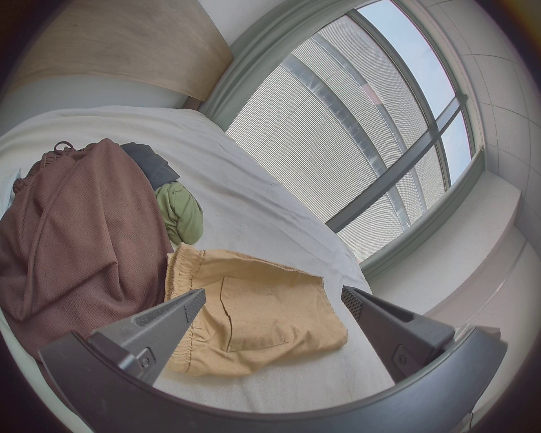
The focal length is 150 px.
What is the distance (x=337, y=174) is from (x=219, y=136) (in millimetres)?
1038

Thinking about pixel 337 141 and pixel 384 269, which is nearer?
pixel 337 141

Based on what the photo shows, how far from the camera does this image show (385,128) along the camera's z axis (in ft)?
3.28

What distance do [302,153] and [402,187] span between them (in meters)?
1.13

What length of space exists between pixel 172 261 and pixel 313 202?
1365mm

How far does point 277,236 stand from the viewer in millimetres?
499

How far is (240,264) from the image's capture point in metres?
0.21

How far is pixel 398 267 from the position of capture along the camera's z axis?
1473 mm

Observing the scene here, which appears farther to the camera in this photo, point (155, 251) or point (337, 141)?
point (337, 141)

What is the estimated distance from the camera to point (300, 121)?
1.02m

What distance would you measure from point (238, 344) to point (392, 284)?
7.149 ft

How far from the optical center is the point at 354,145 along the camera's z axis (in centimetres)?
110.5

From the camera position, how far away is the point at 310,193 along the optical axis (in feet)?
4.40

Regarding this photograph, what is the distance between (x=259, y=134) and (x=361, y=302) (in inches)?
48.32

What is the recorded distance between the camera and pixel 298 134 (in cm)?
106.7

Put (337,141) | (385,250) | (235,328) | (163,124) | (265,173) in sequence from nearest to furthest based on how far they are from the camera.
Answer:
(235,328), (163,124), (265,173), (337,141), (385,250)

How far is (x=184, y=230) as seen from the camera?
233 millimetres

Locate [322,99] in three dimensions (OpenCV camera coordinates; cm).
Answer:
(41.4, -93.4, 92.2)

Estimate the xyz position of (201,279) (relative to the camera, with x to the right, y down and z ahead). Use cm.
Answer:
(-9.2, 8.4, 17.4)

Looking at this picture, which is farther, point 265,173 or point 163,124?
point 265,173

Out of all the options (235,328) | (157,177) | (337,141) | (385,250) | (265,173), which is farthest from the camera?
(385,250)

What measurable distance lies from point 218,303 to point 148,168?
25.9 cm

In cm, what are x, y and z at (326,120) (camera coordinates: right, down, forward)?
(45.4, -78.0, 100.8)
